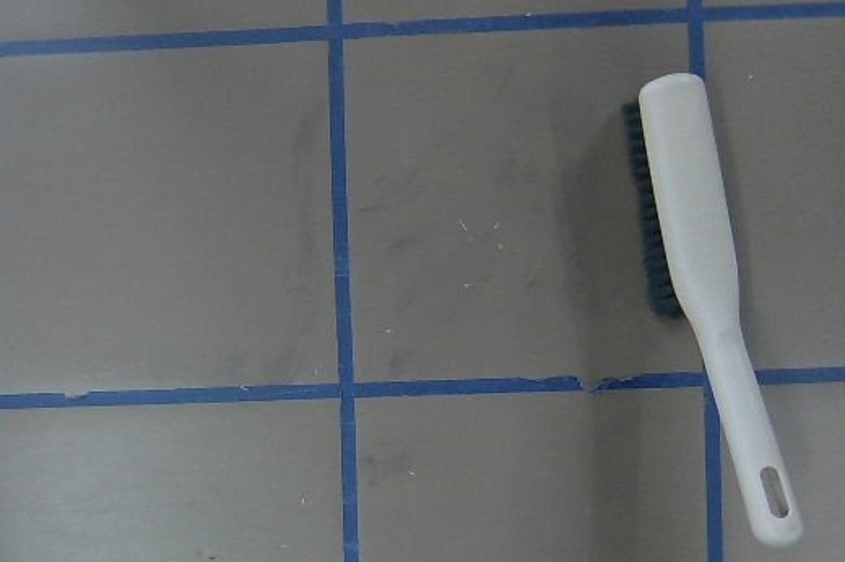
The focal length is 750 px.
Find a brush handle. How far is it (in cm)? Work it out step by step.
Pixel: (764, 479)
Endpoints: (722, 332), (782, 545)
Size in the image = sqrt((782 - 722)**2 + (545 - 332)**2) = 221 px
Actual size ~ 12.0 cm
Distance from the camera = focal length * actual size / size in the image = 750 * 12.0 / 221 = 40.7 cm
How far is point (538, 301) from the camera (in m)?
0.49
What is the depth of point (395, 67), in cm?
49.5
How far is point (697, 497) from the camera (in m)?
0.49
